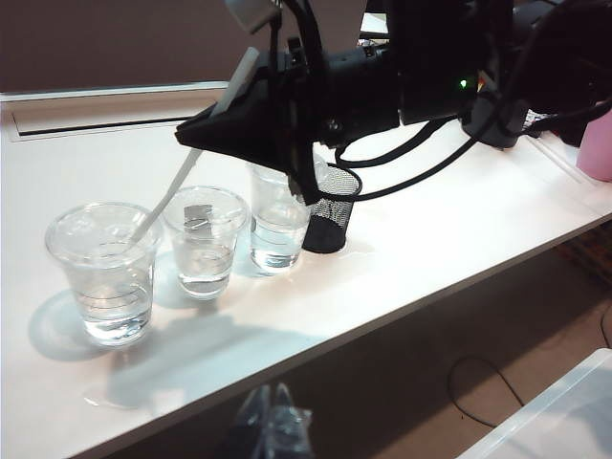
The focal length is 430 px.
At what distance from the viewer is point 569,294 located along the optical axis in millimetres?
1873

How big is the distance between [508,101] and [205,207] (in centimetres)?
32.6

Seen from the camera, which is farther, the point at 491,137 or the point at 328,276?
the point at 491,137

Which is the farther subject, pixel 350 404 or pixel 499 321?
pixel 499 321

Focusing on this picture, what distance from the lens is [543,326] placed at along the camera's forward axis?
1.686 m

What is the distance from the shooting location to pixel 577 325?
1724 mm

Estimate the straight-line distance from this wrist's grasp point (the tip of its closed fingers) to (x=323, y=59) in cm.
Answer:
24.2

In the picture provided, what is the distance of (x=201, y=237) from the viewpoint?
1.489 feet

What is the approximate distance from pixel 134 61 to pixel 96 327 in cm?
65.0

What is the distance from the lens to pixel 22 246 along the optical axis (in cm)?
53.8

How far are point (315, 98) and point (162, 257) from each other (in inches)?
14.15

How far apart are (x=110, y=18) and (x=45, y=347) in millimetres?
643

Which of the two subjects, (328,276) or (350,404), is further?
(350,404)

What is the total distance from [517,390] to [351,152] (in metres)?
1.046

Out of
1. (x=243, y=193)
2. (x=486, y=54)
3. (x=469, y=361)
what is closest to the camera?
(x=486, y=54)

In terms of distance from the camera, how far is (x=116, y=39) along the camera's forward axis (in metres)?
0.840

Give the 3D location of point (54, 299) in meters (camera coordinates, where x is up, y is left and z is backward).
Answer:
(-0.077, 0.287, -0.484)

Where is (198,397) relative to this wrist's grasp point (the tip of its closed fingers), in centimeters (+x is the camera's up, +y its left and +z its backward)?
(-12.4, 10.3, -32.8)

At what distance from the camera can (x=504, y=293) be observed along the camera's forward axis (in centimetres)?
180.3

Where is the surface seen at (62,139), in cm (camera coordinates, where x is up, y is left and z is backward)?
(15.6, 42.9, -74.4)

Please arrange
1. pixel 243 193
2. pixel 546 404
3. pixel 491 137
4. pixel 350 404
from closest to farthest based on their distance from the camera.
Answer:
pixel 546 404, pixel 243 193, pixel 491 137, pixel 350 404

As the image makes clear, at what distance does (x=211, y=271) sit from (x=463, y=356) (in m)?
1.244

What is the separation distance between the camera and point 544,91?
0.893 feet

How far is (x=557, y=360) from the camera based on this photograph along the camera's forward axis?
1560 millimetres

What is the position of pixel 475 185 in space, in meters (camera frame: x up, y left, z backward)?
(0.089, -0.323, -0.870)

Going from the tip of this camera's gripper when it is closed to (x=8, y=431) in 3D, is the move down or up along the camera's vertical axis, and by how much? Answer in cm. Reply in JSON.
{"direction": "down", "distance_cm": 13.4}

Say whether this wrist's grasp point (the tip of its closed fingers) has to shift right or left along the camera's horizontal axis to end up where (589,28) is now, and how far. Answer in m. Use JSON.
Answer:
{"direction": "right", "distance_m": 0.174}
